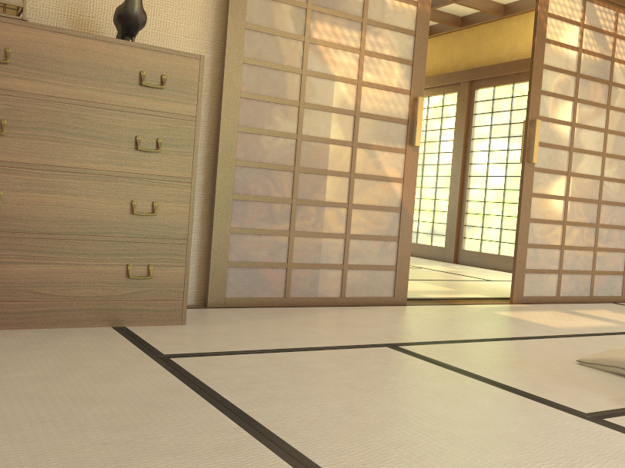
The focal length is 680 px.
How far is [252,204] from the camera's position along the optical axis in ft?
12.1

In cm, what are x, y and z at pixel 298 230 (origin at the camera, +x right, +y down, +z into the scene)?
(-8, -2, 385)

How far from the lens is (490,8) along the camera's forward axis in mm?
7604

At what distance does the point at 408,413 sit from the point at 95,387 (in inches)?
35.5

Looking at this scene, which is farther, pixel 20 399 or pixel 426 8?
pixel 426 8

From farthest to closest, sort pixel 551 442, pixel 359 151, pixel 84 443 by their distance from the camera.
pixel 359 151 → pixel 551 442 → pixel 84 443

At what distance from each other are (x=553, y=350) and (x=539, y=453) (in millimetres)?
1472

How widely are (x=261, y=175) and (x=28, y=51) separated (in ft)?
4.56

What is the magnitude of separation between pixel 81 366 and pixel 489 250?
249 inches

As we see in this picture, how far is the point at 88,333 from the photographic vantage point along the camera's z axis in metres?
2.72

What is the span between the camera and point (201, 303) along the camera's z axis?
12.1ft

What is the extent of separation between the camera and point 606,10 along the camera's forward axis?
5.01m

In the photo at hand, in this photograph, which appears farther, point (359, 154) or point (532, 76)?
point (532, 76)

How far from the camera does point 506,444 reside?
1.74 meters

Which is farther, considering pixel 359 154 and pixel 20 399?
pixel 359 154

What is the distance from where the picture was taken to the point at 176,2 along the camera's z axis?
3.51 m

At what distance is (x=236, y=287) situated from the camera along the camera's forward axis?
3687 mm

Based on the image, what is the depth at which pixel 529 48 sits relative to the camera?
7.45 m

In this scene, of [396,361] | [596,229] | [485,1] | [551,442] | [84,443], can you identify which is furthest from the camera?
[485,1]

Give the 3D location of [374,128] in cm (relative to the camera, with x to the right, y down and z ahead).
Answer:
(37, -63, 405)

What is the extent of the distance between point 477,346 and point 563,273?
2.24 metres

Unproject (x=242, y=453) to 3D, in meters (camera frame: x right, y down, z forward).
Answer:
(-0.16, 0.50, 1.56)

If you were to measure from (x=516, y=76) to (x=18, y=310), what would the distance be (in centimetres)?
631
